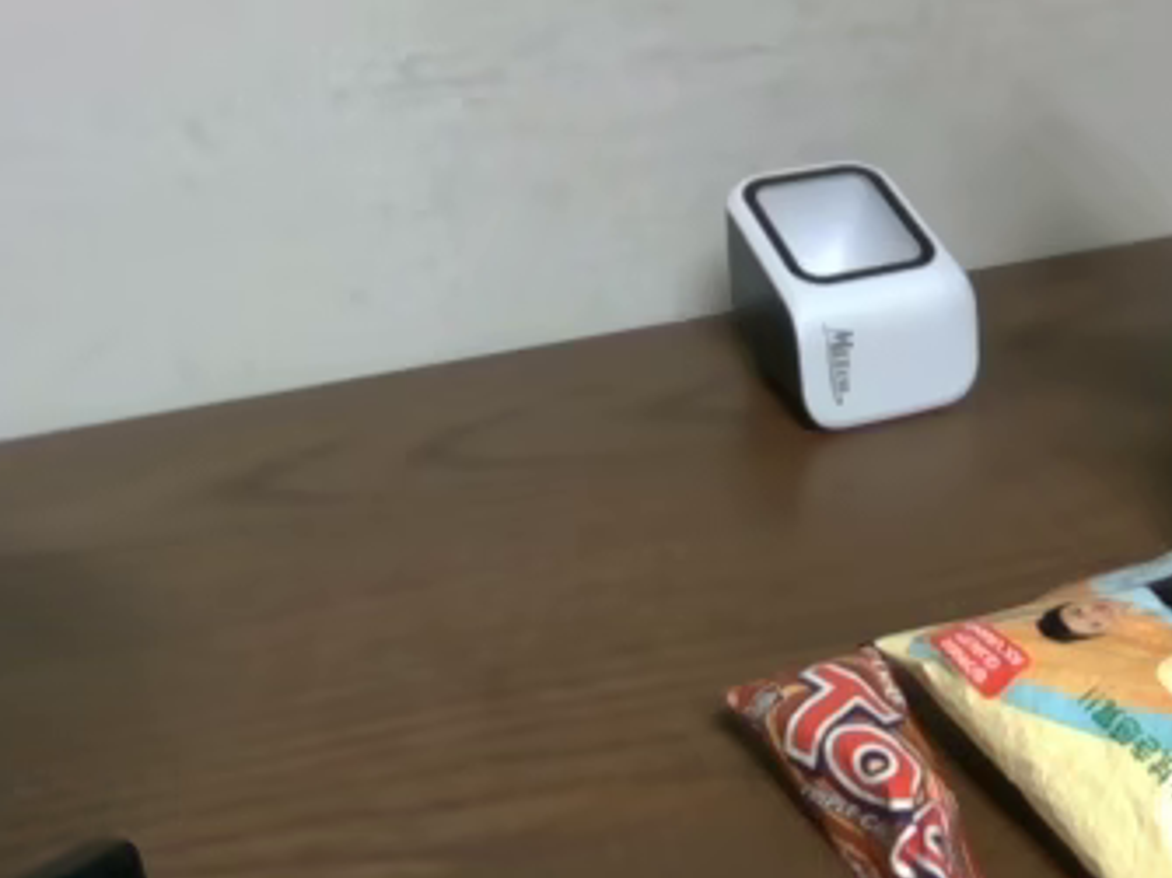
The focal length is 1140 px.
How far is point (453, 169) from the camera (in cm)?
56.5
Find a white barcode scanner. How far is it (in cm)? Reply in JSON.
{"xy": [851, 292], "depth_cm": 49.6}
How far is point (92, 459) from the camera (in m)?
0.539
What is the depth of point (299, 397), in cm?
58.8
